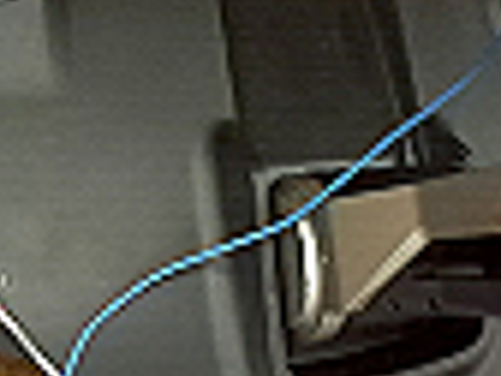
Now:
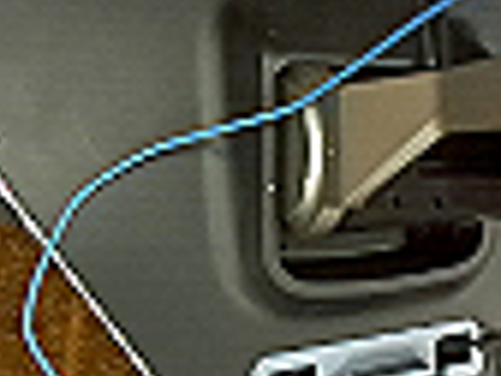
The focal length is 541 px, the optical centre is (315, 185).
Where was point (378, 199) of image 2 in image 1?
[377, 303]
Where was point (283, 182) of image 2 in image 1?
[284, 291]
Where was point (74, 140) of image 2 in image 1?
[81, 273]
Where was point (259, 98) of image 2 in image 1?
[253, 213]
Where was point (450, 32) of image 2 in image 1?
[424, 128]
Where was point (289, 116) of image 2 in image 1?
[285, 229]
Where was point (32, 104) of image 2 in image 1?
[40, 244]
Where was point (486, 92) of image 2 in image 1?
[459, 202]
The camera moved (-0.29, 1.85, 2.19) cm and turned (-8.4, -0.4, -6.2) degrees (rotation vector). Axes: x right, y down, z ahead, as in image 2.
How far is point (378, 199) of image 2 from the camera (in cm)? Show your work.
In image 1: (377, 303)
Lens distortion: small
Corrected for the turn = (377, 303) rotated by (8.4, 0.4, 6.2) degrees = (371, 228)
Shift in y = 228 - 199 = 29 px
Pixels from centre = 228 - 185 = 43 px
Depth = (focal length × move down - pixels from centre × move ahead) / shift = (541 × 1.85 - 43 × 2.19) / 29 = (1000.85 - 94.17) / 29 = 906.68 / 29 = 31.3 cm
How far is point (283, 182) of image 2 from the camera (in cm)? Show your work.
In image 1: (284, 291)
Lens distortion: small
Corrected for the turn = (284, 291) rotated by (8.4, 0.4, 6.2) degrees = (281, 207)
Shift in y = 207 - 182 = 25 px
Pixels from centre = 207 - 185 = 22 px
Depth = (focal length × move down - pixels from centre × move ahead) / shift = (541 × 1.85 - 22 × 2.19) / 25 = (1000.85 - 48.18) / 25 = 952.67 / 25 = 38.1 cm
